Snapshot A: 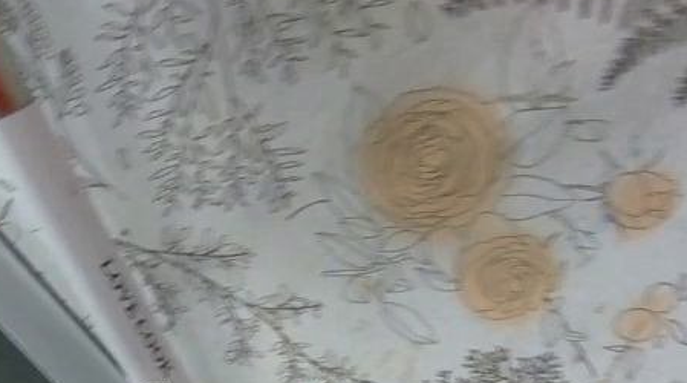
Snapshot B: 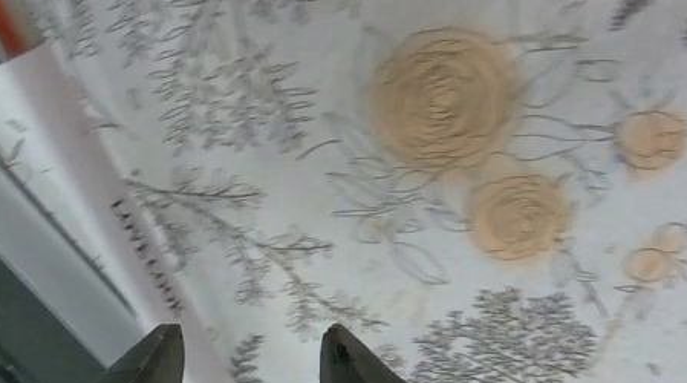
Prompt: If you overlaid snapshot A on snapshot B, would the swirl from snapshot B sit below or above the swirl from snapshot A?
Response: Above

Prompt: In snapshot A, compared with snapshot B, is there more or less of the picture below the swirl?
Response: Less

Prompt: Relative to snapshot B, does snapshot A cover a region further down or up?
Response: Up

